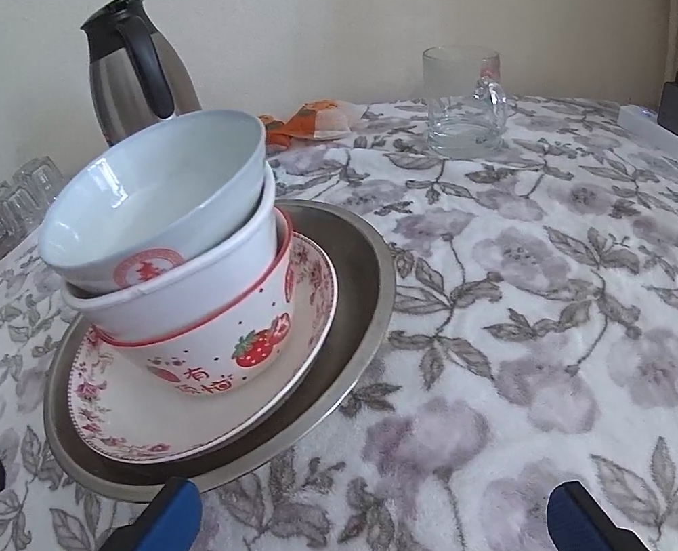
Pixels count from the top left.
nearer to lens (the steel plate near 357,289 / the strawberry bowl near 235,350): The strawberry bowl
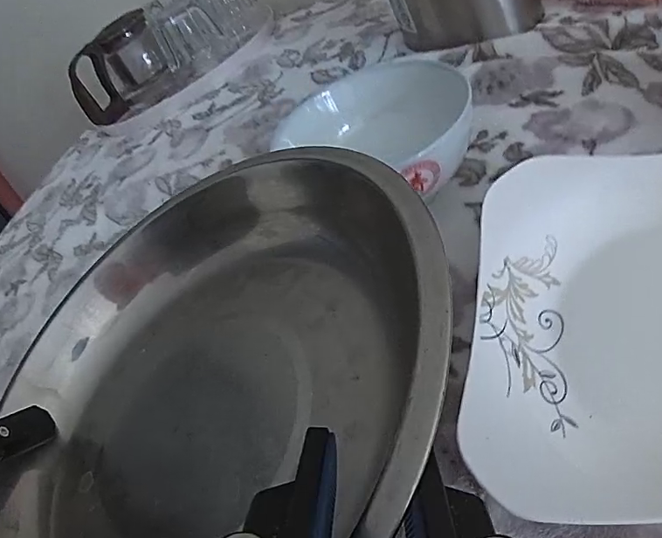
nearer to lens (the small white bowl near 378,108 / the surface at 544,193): The surface at 544,193
